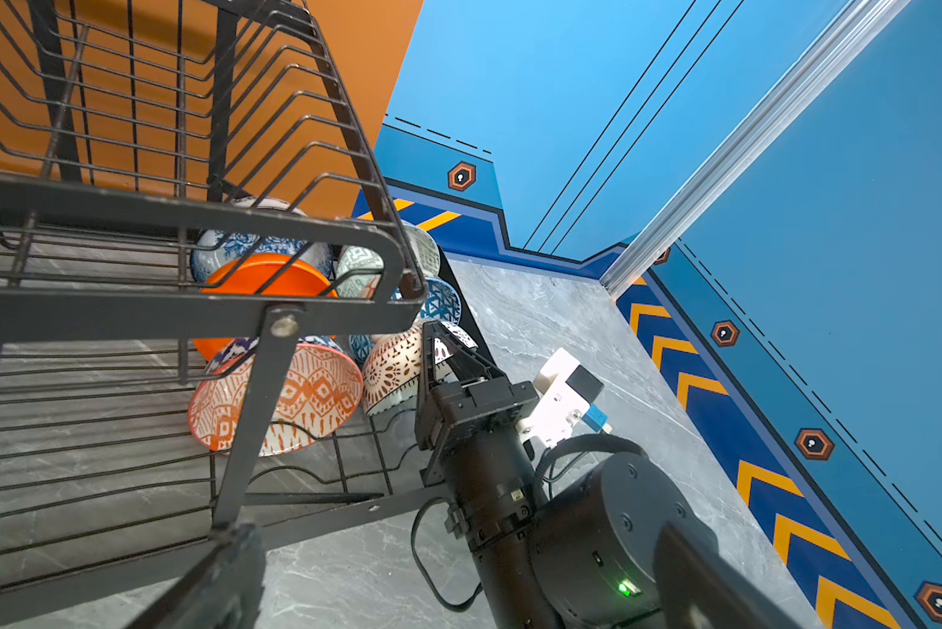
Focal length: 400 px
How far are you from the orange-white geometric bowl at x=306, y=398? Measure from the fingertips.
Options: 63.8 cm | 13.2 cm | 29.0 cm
29.0 cm

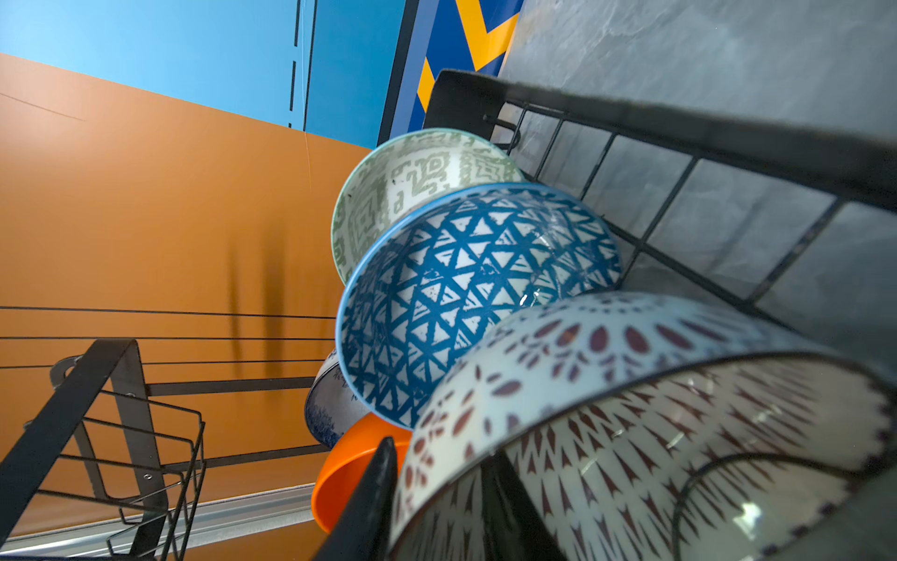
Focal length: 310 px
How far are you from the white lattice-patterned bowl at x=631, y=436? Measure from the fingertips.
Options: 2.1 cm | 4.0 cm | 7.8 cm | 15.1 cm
7.8 cm

